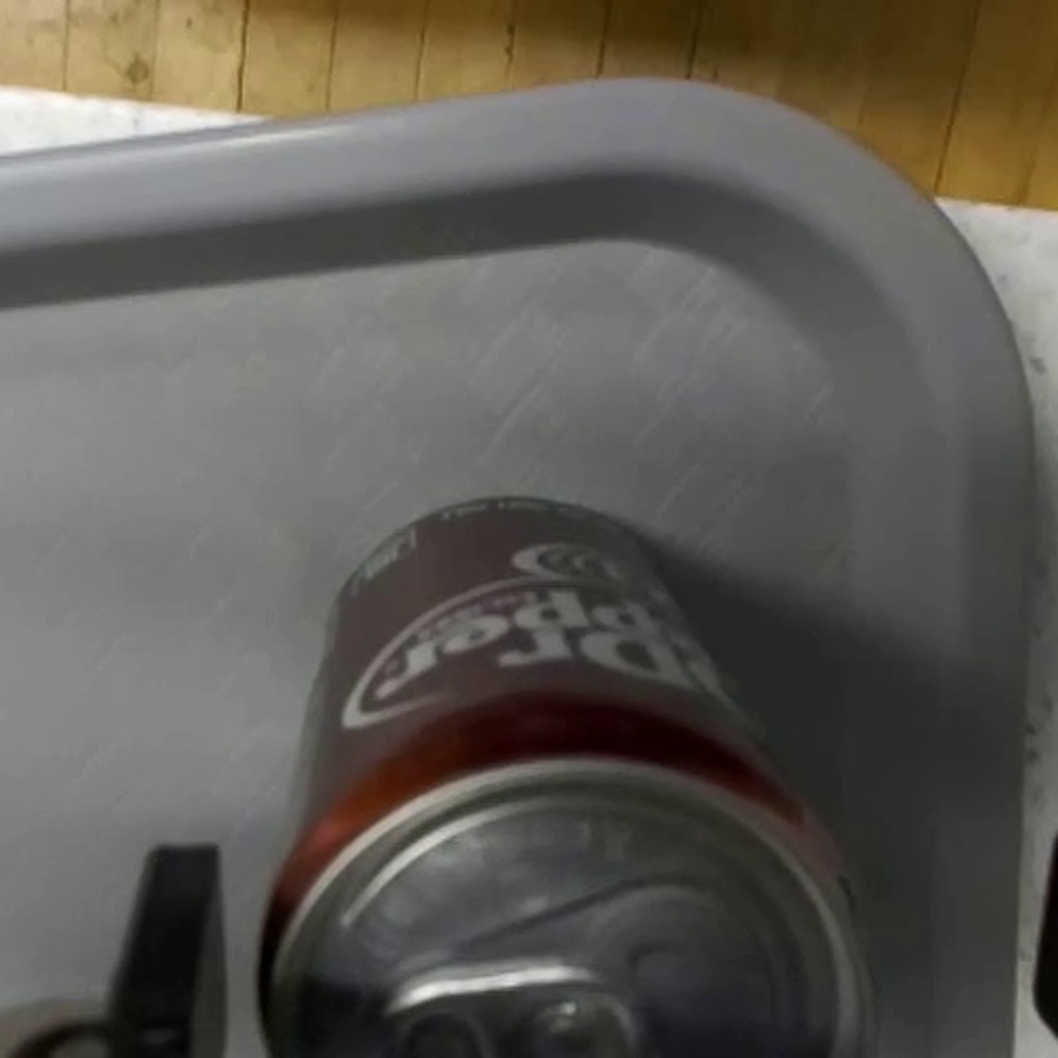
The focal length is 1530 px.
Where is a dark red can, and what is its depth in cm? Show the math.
Pixel: (559, 956)
Endpoints: (299, 821), (855, 939)
Size in the image = sqrt((855 - 299)^2 + (939 - 821)^2) = 568 px
Actual size: about 5.0 cm
Distance = focal length * actual size / size in the image = 1530 * 5.0 / 568 = 13.5 cm
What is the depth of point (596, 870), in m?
0.13
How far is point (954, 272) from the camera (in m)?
0.20
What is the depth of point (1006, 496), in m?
0.21
